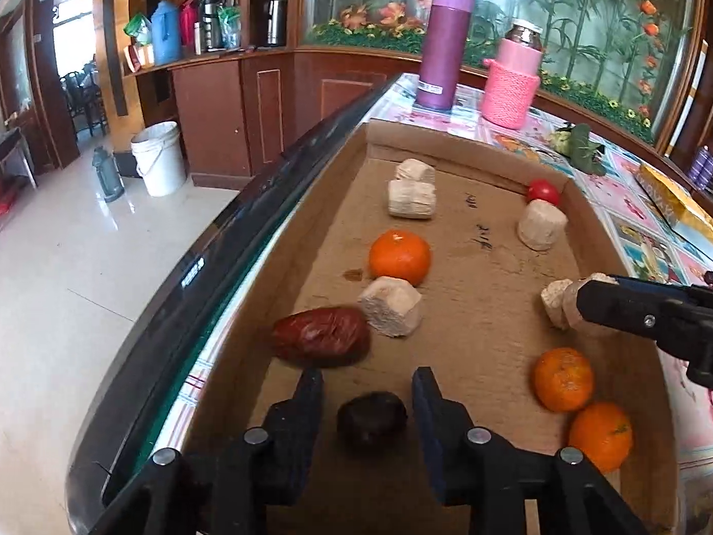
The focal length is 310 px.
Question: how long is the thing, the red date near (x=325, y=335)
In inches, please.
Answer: 1.7 in.

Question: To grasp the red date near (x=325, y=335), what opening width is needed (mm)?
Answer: 25 mm.

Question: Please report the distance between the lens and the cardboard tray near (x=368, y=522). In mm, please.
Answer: 97 mm.

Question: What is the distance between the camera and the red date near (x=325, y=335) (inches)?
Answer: 5.0 in.

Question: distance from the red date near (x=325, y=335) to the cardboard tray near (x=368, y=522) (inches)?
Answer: 3.1 in.

